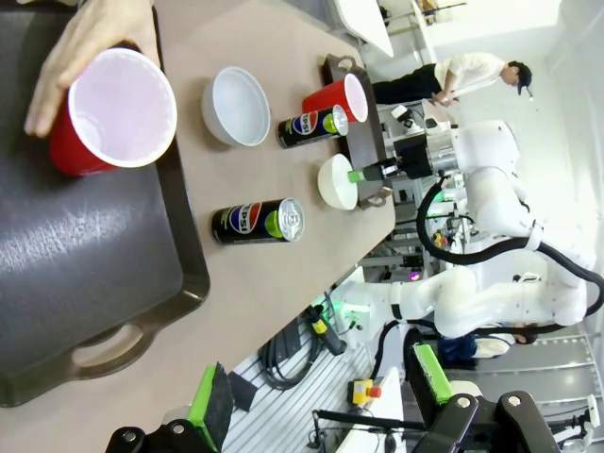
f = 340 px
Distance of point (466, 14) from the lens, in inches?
approx. 127.2in

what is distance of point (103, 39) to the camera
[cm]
approx. 19.6cm

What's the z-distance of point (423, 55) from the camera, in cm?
approx. 337.4cm

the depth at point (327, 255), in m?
approx. 0.693m

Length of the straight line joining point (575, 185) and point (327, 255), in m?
approx. 4.491m

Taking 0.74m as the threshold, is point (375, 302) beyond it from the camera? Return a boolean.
true

